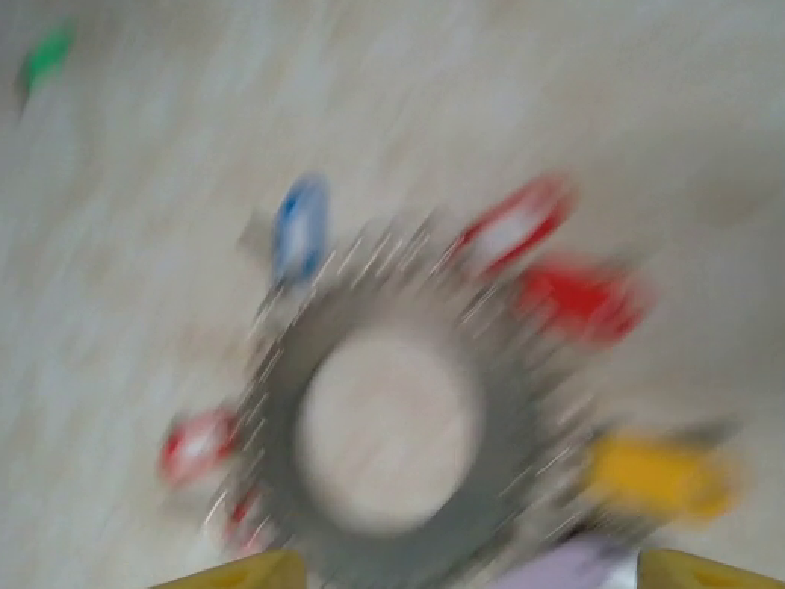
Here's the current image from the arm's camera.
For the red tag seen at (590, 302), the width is 0.03 metres.
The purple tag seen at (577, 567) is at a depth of 0.21 metres.
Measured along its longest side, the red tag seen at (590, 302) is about 0.05 metres.
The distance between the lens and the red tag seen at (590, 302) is 0.22 metres.
